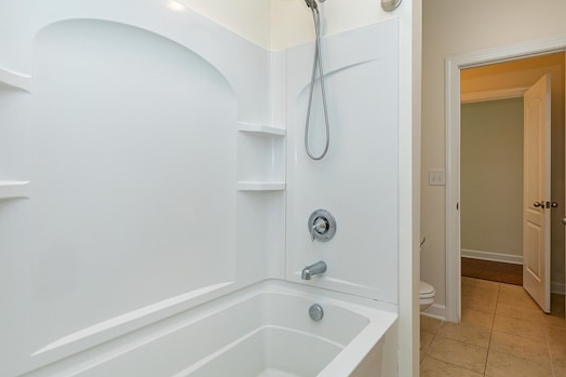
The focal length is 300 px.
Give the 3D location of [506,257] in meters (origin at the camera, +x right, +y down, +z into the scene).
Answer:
(3.09, 0.96, 3.92)

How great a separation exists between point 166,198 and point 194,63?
62 cm

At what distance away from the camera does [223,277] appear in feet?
4.94

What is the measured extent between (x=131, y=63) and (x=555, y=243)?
3893 millimetres

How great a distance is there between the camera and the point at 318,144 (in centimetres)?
158

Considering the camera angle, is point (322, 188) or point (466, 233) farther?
point (466, 233)

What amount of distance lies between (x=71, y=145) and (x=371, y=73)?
123 centimetres

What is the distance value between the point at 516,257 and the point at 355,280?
3.72 m

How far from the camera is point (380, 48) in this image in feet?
4.46

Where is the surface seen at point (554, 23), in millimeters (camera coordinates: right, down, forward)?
(1899, -1154, 1936)

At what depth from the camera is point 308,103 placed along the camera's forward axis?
1.60m

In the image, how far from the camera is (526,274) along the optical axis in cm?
287

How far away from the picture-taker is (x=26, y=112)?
0.95m

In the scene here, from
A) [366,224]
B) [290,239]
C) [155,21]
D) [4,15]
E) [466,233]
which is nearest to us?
[4,15]

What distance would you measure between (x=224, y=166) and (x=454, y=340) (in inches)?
79.1

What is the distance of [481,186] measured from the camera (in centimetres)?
415

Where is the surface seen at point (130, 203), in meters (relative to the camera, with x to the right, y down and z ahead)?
(-0.57, 0.06, 1.19)

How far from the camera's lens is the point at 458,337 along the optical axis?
2104 mm

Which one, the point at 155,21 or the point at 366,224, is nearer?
the point at 155,21

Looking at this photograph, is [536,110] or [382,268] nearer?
[382,268]

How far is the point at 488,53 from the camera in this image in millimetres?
2171

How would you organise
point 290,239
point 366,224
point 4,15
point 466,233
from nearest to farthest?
point 4,15 < point 366,224 < point 290,239 < point 466,233

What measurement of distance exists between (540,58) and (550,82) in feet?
1.82
